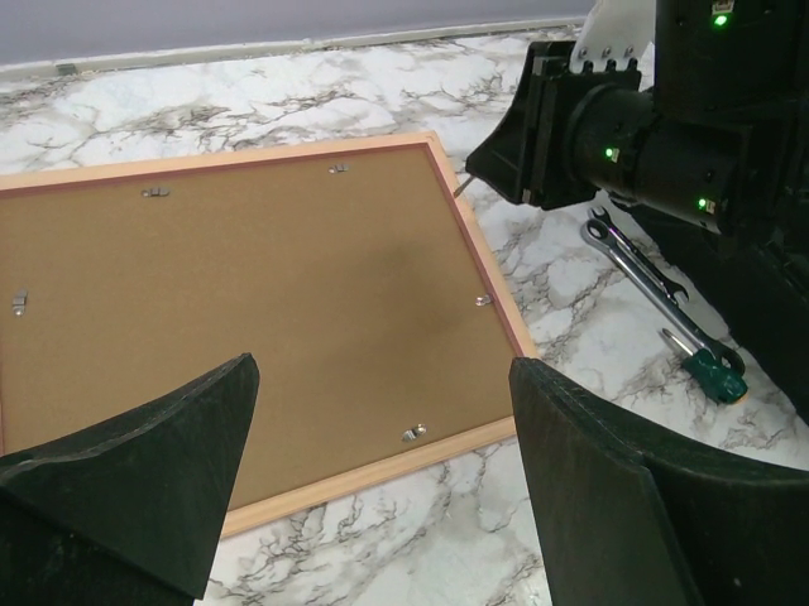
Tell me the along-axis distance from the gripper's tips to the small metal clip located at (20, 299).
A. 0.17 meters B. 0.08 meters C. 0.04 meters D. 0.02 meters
A

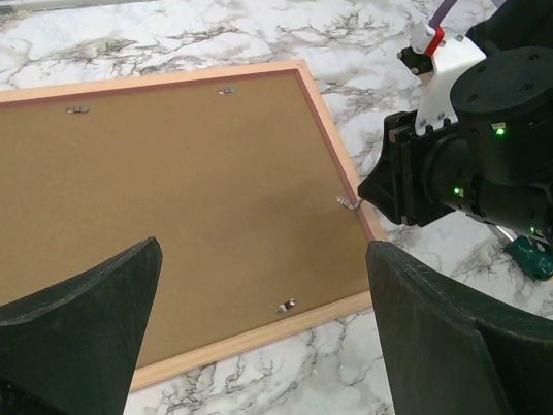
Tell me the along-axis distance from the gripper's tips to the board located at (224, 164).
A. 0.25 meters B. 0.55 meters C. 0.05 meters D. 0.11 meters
A

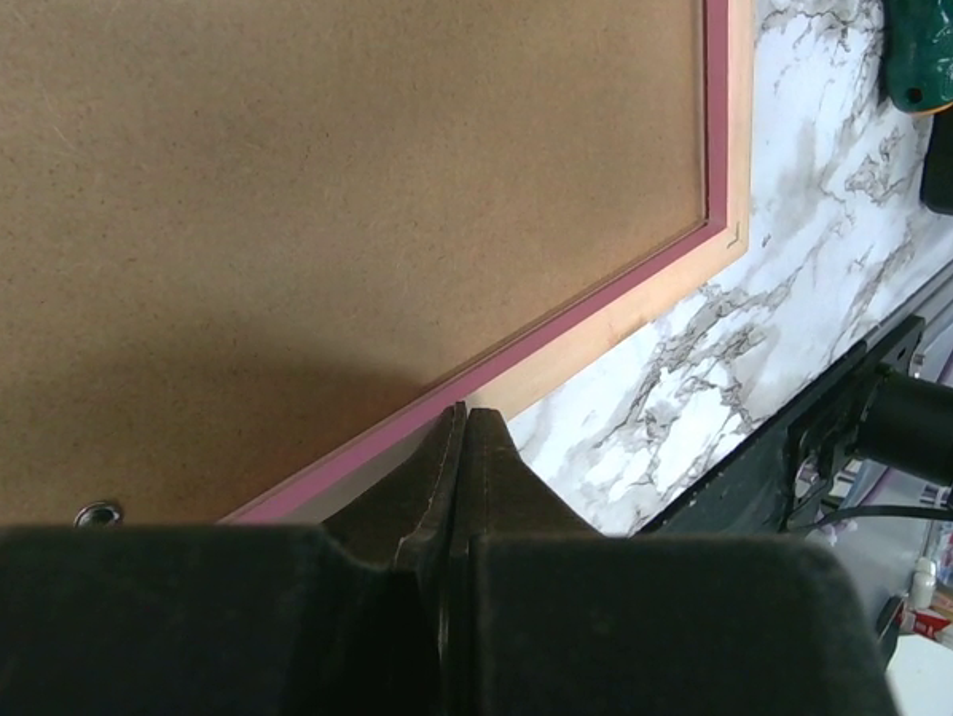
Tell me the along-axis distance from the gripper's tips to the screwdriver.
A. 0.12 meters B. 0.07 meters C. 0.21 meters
C

